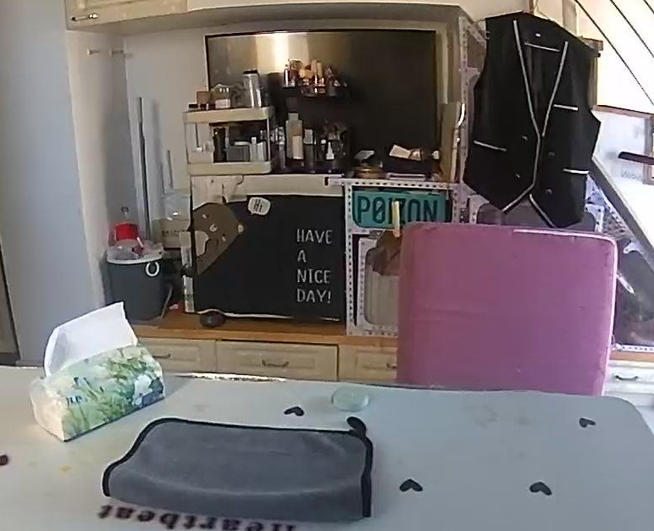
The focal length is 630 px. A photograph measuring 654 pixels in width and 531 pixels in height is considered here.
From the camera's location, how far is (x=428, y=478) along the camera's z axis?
695mm

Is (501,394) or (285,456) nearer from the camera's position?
(285,456)

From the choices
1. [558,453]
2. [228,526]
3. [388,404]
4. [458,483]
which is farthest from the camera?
[388,404]

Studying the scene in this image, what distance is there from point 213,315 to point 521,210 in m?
1.247

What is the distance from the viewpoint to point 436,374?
205.2 cm

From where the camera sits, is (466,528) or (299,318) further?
(299,318)

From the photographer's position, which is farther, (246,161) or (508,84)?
(246,161)

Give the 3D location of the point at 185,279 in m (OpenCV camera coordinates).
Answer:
(-0.580, 0.054, 2.552)

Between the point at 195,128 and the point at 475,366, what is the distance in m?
1.364

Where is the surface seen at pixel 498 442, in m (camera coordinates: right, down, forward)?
(0.226, 0.218, 0.769)

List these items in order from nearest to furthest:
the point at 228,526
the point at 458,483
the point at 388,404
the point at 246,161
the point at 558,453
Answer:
the point at 228,526 < the point at 458,483 < the point at 558,453 < the point at 388,404 < the point at 246,161

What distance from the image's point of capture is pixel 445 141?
2.431 m

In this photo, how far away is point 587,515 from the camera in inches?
24.54

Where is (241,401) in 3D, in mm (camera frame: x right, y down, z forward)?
(-119, 192, 868)

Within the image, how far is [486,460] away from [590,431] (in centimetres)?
18.4

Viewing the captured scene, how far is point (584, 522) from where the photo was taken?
0.608 metres

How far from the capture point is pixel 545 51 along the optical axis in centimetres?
196.1

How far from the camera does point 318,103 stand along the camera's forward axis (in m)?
2.373

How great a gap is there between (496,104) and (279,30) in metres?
0.982

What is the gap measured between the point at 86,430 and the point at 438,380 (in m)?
1.468

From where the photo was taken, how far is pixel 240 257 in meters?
2.412

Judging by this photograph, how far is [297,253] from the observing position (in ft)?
7.788

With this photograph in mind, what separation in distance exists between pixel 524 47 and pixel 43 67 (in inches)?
67.79
